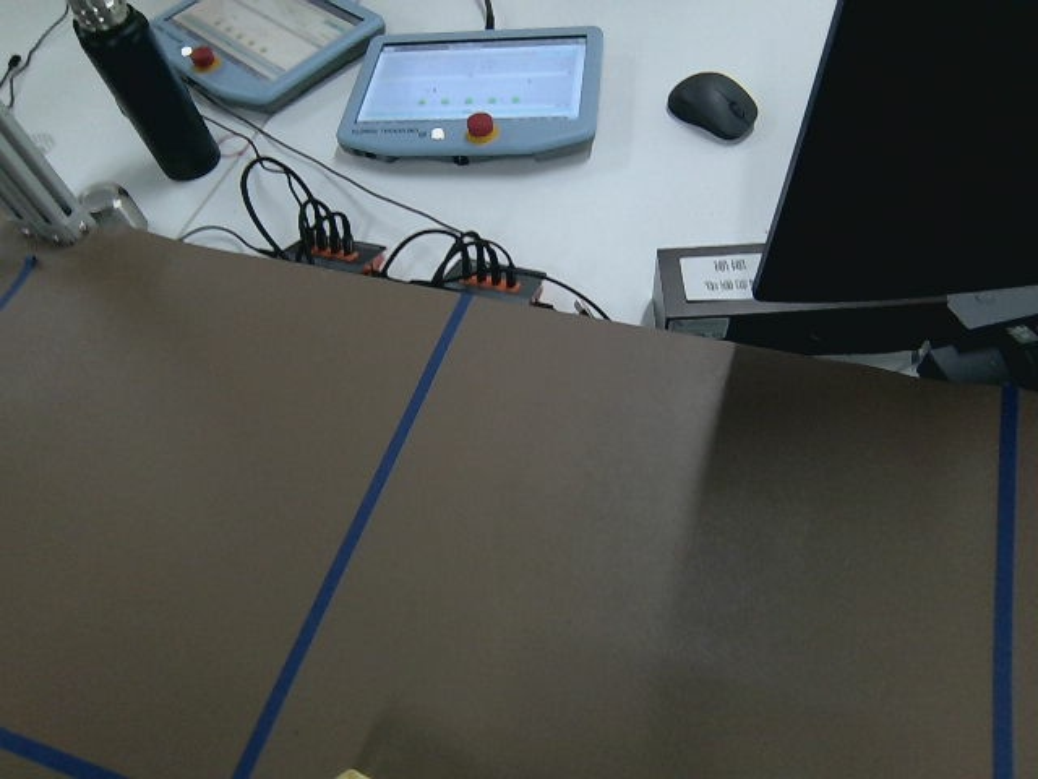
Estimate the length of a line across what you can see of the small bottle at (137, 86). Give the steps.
Physical span ≈ 6.6 cm
Opposite edges: (117, 98), (171, 67)
Apparent span = √((171 − 117)² + (98 − 67)²) = 62 px
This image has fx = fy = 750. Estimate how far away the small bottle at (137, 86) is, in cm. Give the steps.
Depth = focal length × physical span ÷ apparent span = 750 × 6.6 ÷ 62 = 79.8 cm
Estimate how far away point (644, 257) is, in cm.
75.1
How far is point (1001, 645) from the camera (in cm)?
43.6
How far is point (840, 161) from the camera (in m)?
0.433
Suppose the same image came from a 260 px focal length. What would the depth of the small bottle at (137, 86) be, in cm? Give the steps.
Depth = focal length × physical span ÷ apparent span = 260 × 6.6 ÷ 62 = 27.7 cm
